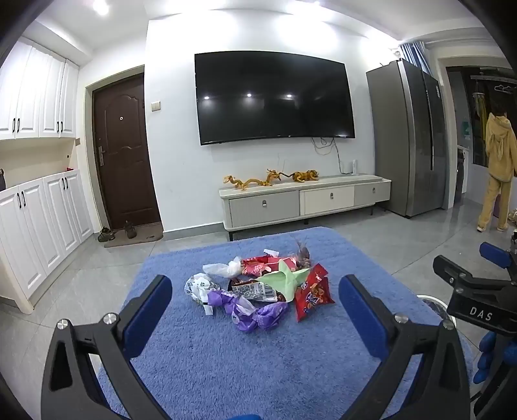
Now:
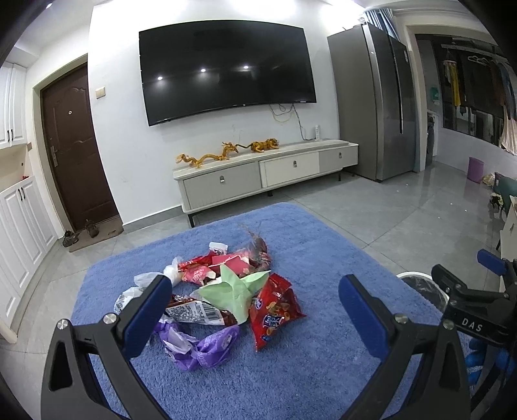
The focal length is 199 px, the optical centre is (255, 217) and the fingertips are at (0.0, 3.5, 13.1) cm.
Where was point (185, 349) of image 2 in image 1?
[250, 311]
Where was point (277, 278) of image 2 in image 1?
[319, 267]
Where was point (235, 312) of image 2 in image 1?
[285, 293]
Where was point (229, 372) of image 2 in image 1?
[276, 335]
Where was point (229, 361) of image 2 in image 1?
[277, 327]
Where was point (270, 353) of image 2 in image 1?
[307, 324]
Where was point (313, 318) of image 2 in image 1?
[339, 304]
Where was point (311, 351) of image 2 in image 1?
[336, 324]
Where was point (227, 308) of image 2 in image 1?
[279, 291]
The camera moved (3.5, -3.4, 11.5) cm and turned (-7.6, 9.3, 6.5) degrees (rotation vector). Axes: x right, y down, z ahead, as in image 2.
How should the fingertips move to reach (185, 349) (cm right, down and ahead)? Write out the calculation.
Match in image 1: (250, 311)
Lens distortion: too large to triangulate
Depth by eye: about 16.1 cm
Right of the camera: about -7.2 cm
Down from the camera: about 13.4 cm
From the fingertips = (right, down, depth) - fingertips = (-7.2, 13.4, 16.1) - (0.0, 3.5, 13.1) = (-7.2, 9.9, 3.0) cm
Between the fingers? no
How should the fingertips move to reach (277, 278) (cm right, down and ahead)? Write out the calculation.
Match in image 1: (319, 267)
Lens distortion: small
With the camera's turn undone = (319, 267) rotated by (7.6, -9.3, -6.5) degrees = (287, 233)
Parallax in y = 233 - 278 = -45 px
Pixels from centre = 233 - 217 = 16 px
Depth = (focal length * move down - pixels from centre * move ahead) / parallax = (199 * (-3.4) - 16 * 11.5) / (-45) = (-676.6 - 184) / (-45) = -860.6 / (-45) = 19.1 cm
Right of the camera: about 2.1 cm
Down from the camera: about 6.1 cm
From the fingertips = (right, down, depth) - fingertips = (2.1, 6.1, 19.1) - (0.0, 3.5, 13.1) = (2.1, 2.6, 6.0) cm
Between the fingers? no
